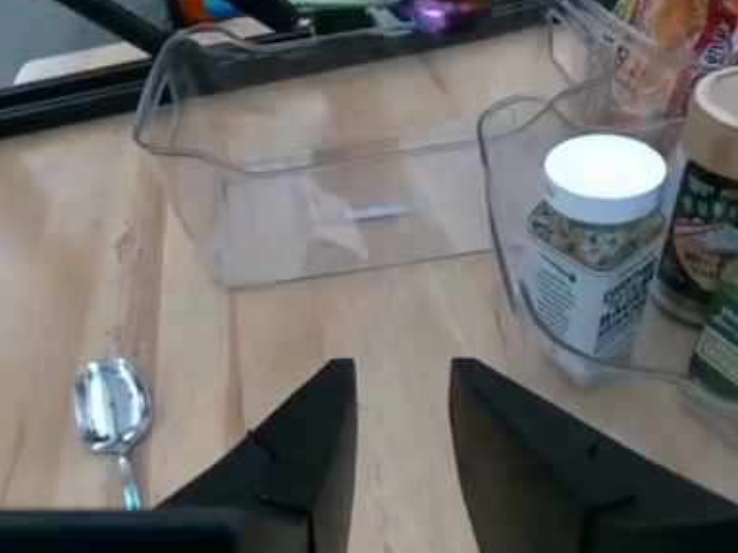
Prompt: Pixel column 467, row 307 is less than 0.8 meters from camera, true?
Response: Yes

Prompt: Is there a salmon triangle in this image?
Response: No

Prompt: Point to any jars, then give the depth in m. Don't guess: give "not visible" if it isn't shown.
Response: column 694, row 241, 0.289 meters

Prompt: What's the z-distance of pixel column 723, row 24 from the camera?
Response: 0.364 meters

